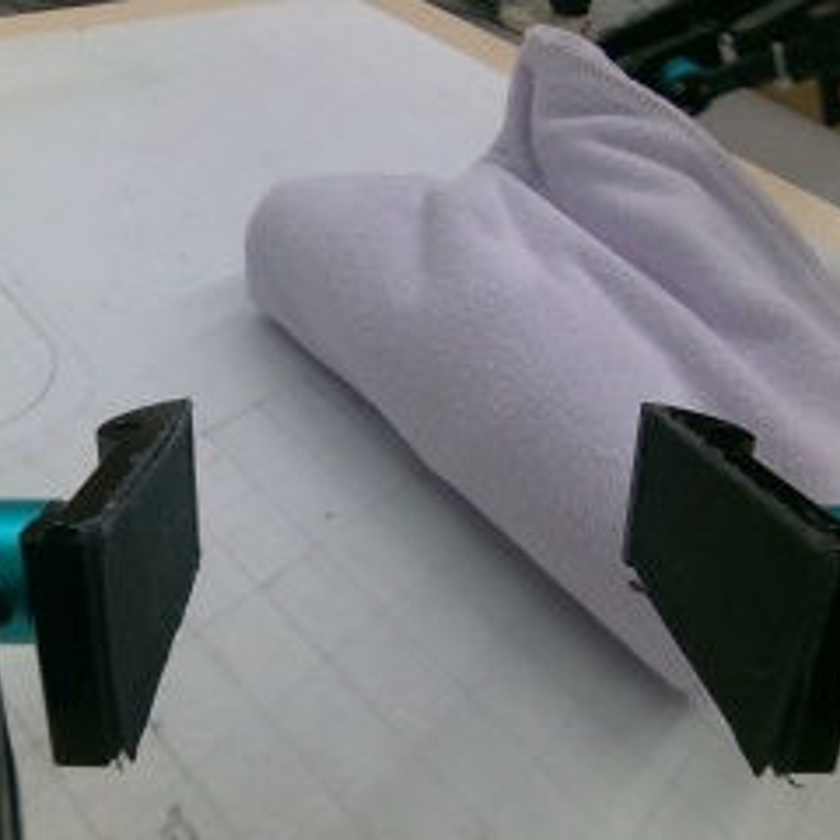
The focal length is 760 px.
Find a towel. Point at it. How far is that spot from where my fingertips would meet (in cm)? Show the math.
Where the fingertips would meet: at (404, 470), depth ≈ 11.4 cm
Towel: at (568, 288), depth ≈ 19.5 cm
Ahead = object depth − fingertip depth = 19.5 − 11.4 = 8.1 cm
Right of the fingertips ≈ 4.9 cm
Down from the fingertips ≈ -4.1 cm
Straight-line distance = √(ahead² + right² + down²) = √(8.1² + 4.9² + (-4.1)²) = 10.3 cm
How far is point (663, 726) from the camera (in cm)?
17.8
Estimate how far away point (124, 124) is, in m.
0.33
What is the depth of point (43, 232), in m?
0.27
